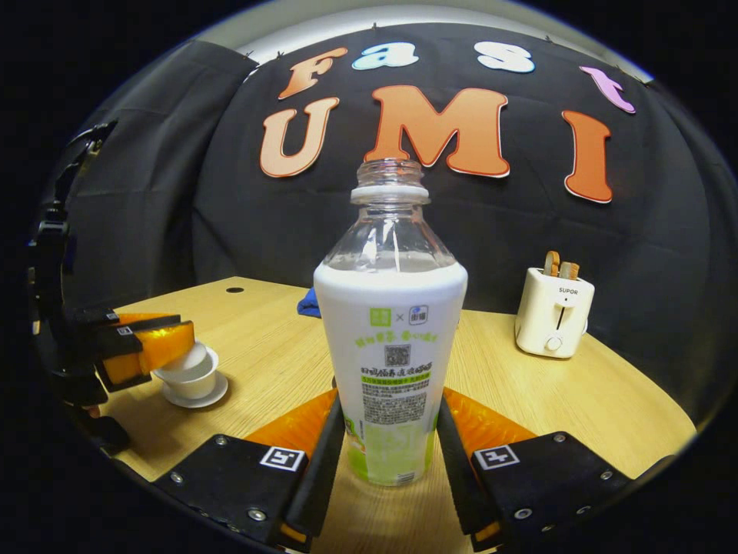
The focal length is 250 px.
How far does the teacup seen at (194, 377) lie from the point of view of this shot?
About 7.2 inches
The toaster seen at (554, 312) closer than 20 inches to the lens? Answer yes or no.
Yes
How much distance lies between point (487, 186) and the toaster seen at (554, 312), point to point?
About 13.9 inches
